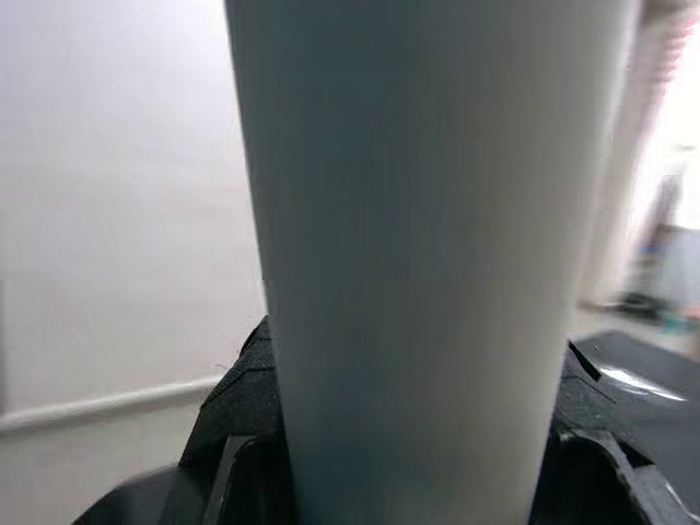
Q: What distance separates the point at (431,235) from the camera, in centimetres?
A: 5.6 centimetres
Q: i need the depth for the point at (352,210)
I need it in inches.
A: 2.2 inches
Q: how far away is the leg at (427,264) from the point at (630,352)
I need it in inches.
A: 35.5 inches
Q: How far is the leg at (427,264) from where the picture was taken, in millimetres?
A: 57 millimetres
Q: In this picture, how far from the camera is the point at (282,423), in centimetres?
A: 6.2 centimetres
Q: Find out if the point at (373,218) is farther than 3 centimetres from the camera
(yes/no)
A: Yes
